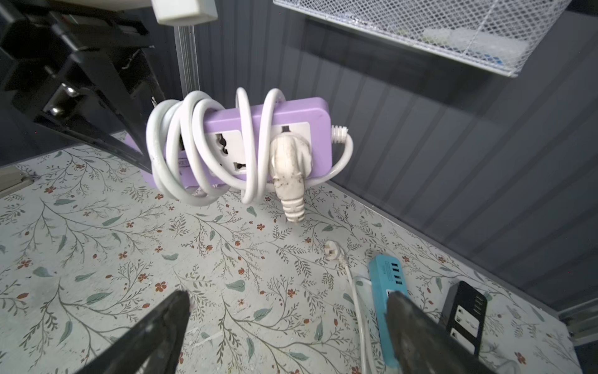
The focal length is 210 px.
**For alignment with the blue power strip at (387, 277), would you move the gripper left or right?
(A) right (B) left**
A

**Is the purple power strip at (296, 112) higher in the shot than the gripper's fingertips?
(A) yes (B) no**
A

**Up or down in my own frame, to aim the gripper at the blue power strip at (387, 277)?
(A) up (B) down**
B

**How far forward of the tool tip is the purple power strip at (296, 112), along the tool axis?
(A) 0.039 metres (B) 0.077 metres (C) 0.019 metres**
B

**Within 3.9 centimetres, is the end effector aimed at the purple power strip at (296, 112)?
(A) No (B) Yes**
A

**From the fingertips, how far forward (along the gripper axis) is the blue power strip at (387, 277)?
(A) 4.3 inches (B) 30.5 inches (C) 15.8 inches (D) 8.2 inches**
D

